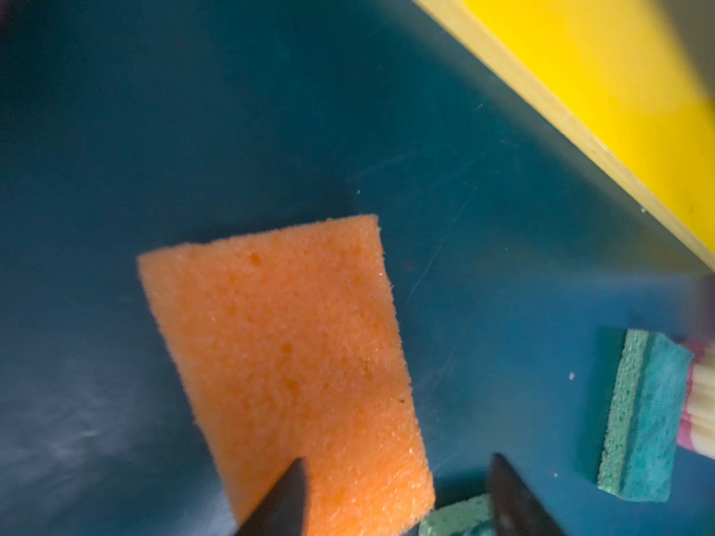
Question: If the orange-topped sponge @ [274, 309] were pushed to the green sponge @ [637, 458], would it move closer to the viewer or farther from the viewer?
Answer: farther

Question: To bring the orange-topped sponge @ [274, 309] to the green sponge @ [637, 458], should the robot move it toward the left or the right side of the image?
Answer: right

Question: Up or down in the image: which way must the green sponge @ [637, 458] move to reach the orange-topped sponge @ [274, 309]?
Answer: up

